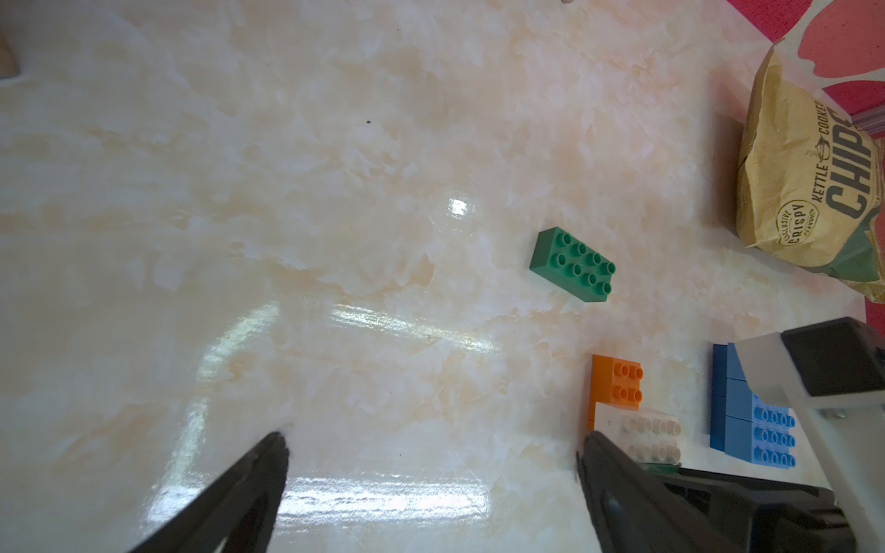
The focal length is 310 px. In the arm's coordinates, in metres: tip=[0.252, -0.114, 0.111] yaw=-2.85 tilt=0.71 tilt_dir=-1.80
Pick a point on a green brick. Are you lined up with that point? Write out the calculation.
Green brick: at (567, 261)
Going straight down, the gripper lands at: (372, 382)
Offset right in the picture ≈ 0.140 m
Offset up in the picture ≈ 0.074 m
Picture right, in the arm's axes = (cos(yaw), sin(yaw)) = (cos(-2.85), sin(-2.85)) = (-0.958, -0.287)
Picture up, in the arm's axes = (-sin(yaw), cos(yaw)) = (0.287, -0.958)
Move = offset right * picture right + offset up * picture up = 0.140 * (-0.958, -0.287) + 0.074 * (0.287, -0.958) = (-0.113, -0.111) m
New position = tip + move = (0.252, -0.114) + (-0.113, -0.111) = (0.139, -0.225) m
Distance to move = sqrt((-0.113)^2 + (-0.111)^2) = 0.158 m
Lined up (within 0.02 m)? 0.158 >= 0.02, so no
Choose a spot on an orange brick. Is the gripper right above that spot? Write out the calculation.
Orange brick: at (616, 377)
Going straight down, the gripper lands at: (372, 382)
Offset right in the picture ≈ 0.185 m
Offset up in the picture ≈ -0.009 m
Picture right, in the arm's axes = (cos(yaw), sin(yaw)) = (cos(-2.85), sin(-2.85)) = (-0.958, -0.287)
Picture up, in the arm's axes = (-sin(yaw), cos(yaw)) = (0.287, -0.958)
Move = offset right * picture right + offset up * picture up = 0.185 * (-0.958, -0.287) + (-0.009) * (0.287, -0.958) = (-0.180, -0.044) m
New position = tip + move = (0.252, -0.114) + (-0.180, -0.044) = (0.072, -0.158) m
Distance to move = sqrt((-0.180)^2 + (-0.044)^2) = 0.185 m
Lined up (within 0.02 m)? 0.185 >= 0.02, so no
